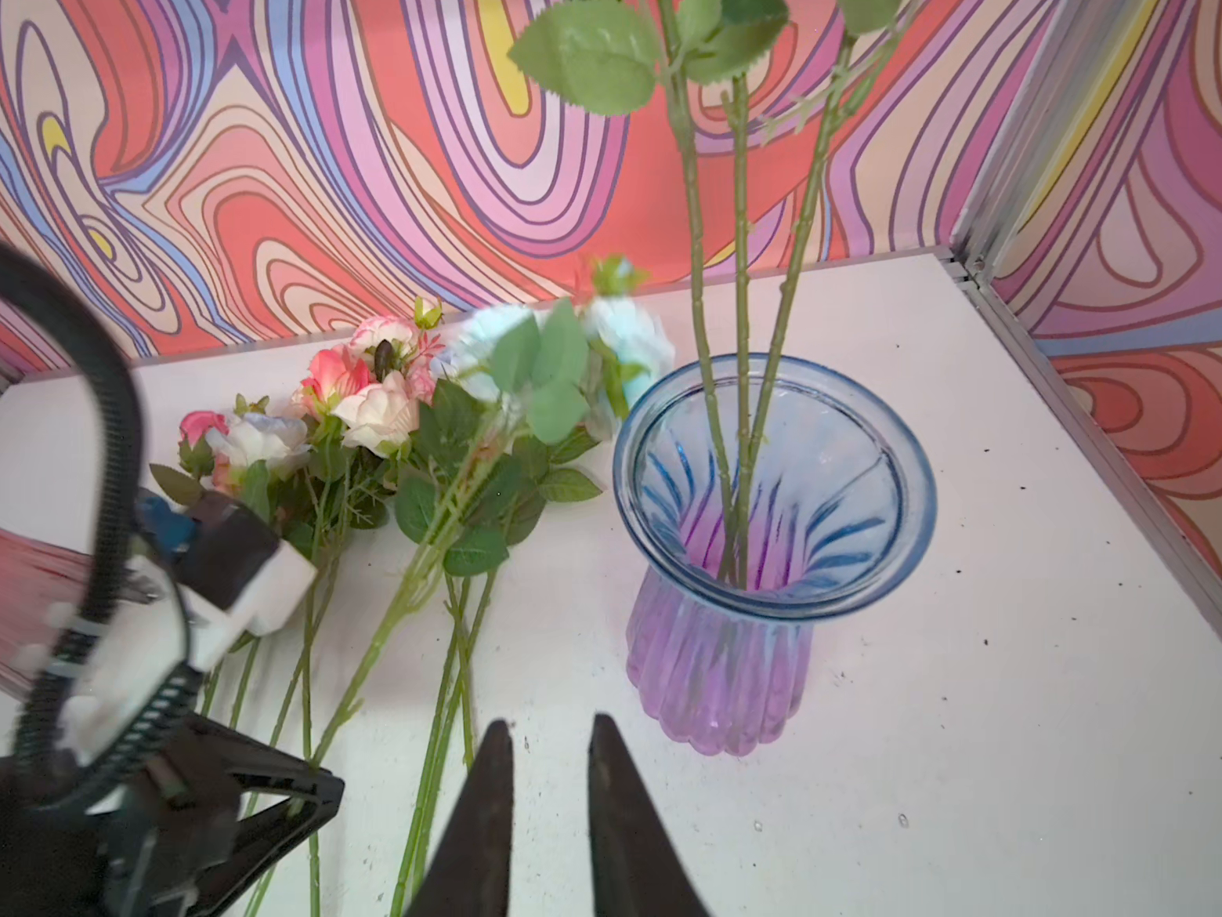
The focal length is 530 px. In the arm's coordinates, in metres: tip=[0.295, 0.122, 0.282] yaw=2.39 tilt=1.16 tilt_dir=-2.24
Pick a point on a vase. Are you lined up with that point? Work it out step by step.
Vase: pixel (840, 491)
Going straight down, the gripper lands at: (619, 852)
Error right in the image ≈ 0.102 m
Error up in the image ≈ 0.089 m
Image right, in the arm's axes = (cos(yaw), sin(yaw)) = (cos(2.39), sin(2.39)) = (-0.731, 0.683)
Image up, in the arm's axes = (-sin(yaw), cos(yaw)) = (-0.683, -0.731)
Move = error right × image right + error up × image up = 0.102 × (-0.731, 0.683) + 0.089 × (-0.683, -0.731) = (-0.135, 0.005) m
New position = tip + move = (0.295, 0.122) + (-0.135, 0.005) = (0.160, 0.127) m
Length of the move = √((-0.135)² + 0.005²) = 0.135 m
Lined up (within 0.02 m)? 0.135 ≥ 0.02, so no
